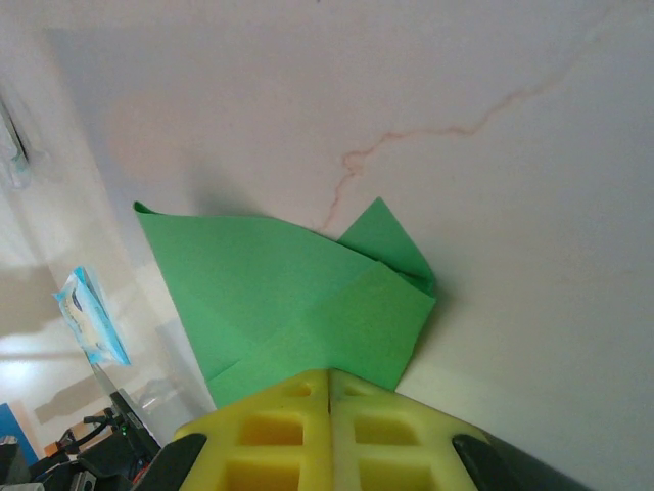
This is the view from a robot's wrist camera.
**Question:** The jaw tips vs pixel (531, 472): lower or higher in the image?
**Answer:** Higher.

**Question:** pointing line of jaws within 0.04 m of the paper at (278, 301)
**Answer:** yep

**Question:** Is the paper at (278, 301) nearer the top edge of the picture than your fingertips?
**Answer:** Yep.

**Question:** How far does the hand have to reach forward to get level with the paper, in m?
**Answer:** Approximately 0.007 m.

